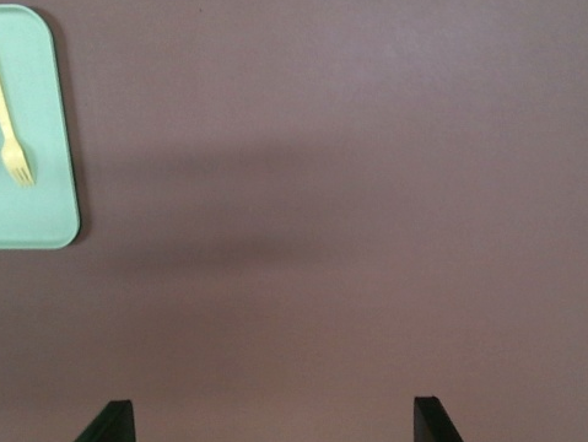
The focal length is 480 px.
Let me check the distance from the tray located at (39, 199) to the fork located at (3, 113).
around 10.1 cm

Please give distance of the spot at pixel (61, 242) from the spot at pixel (377, 3).
around 44.5 cm

How far back from the lens is the fork located at (3, 113)?
around 53.2 cm

